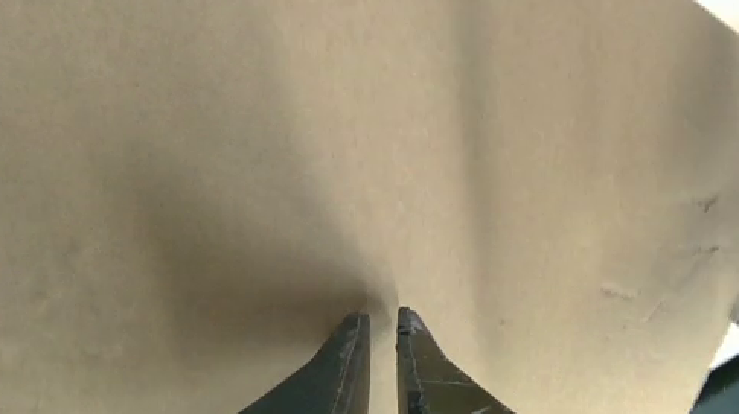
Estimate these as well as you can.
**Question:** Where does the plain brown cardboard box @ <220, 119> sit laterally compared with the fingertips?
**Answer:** Left: 3.1 cm

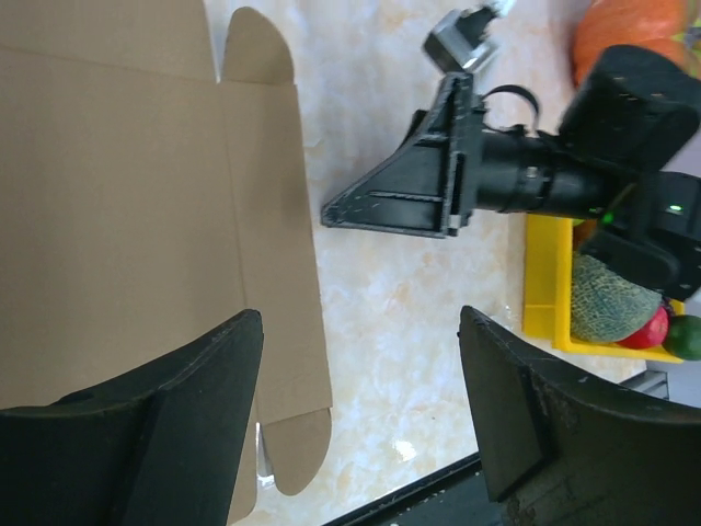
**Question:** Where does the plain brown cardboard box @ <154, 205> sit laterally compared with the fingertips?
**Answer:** Left: 13.5 cm

